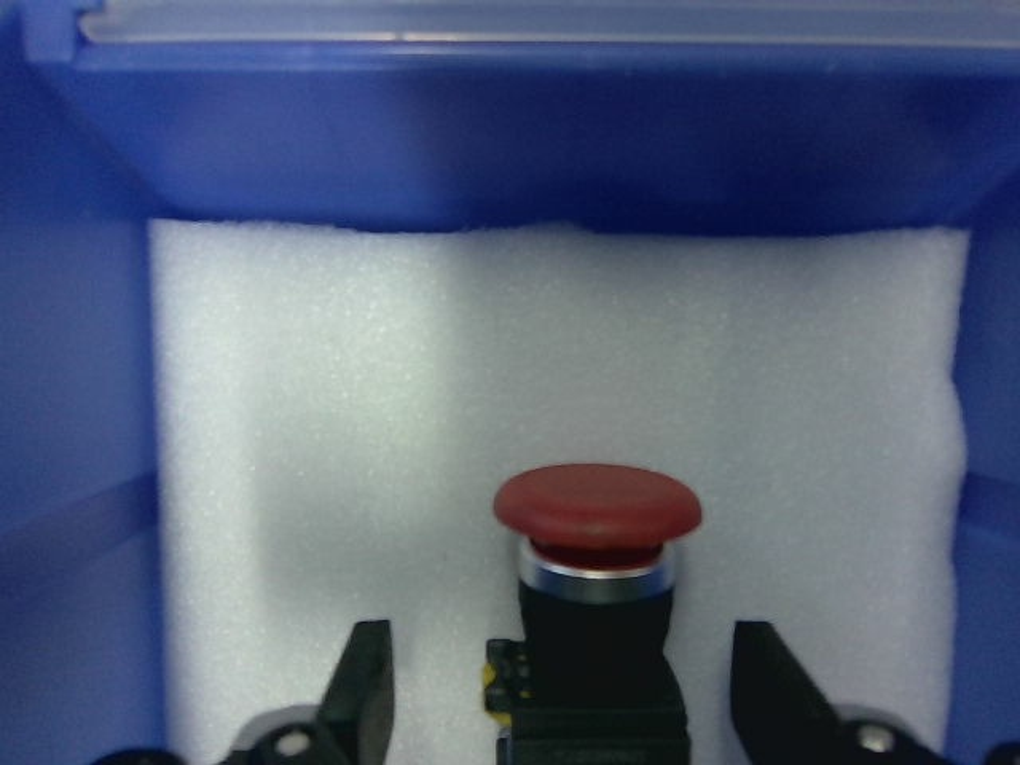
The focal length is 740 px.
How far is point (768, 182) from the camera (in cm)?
14.5
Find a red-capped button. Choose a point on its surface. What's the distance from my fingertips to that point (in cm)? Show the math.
Where the fingertips would meet: pixel (571, 650), depth ≈ 16.0 cm
Red-capped button: pixel (564, 506), depth ≈ 13.0 cm
Ahead = object depth − fingertip depth = 13.0 − 16.0 = -3.0 cm
Right of the fingertips ≈ -0.3 cm
Down from the fingertips ≈ -3.6 cm
Distance = √(ahead² + right² + down²) = √((-3.0)² + (-0.3)² + (-3.6)²) = 4.7 cm
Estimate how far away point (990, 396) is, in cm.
14.9
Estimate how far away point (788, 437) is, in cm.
15.9
